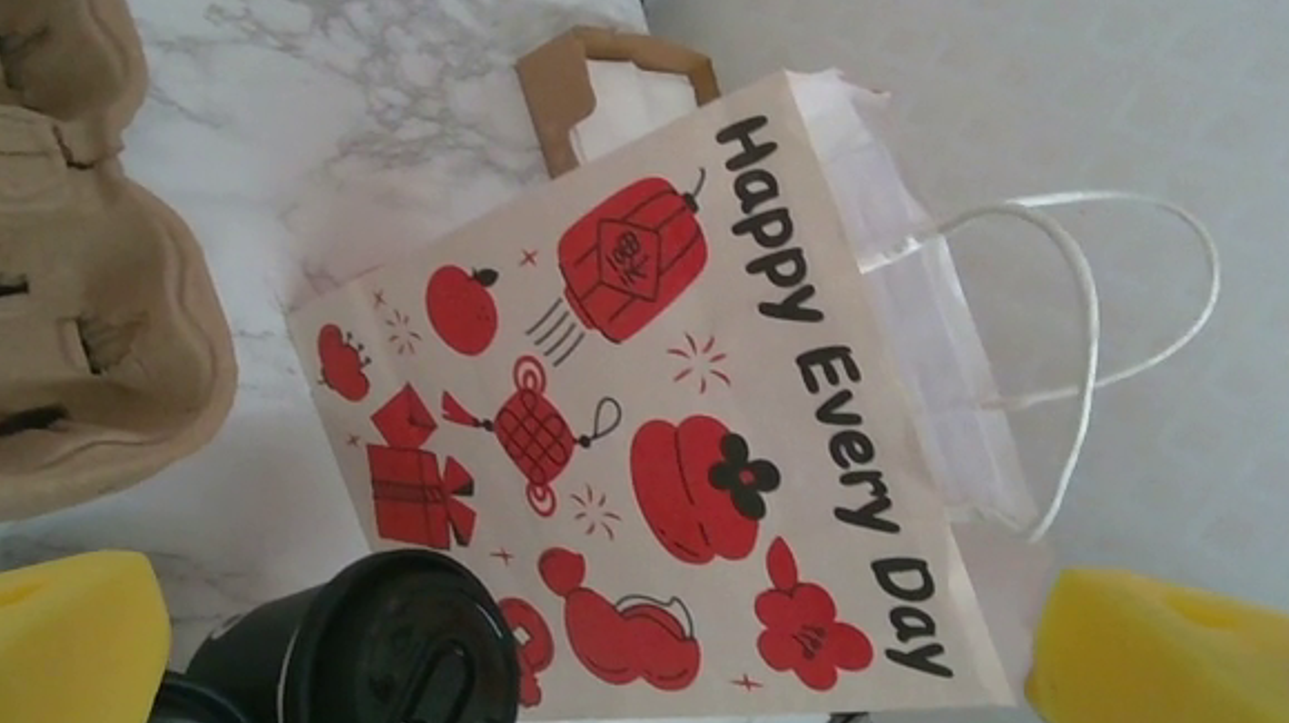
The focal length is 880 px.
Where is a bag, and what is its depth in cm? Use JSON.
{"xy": [689, 394], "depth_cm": 29.8}
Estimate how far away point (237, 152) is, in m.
0.418
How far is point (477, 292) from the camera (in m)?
0.339
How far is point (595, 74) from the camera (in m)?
0.640
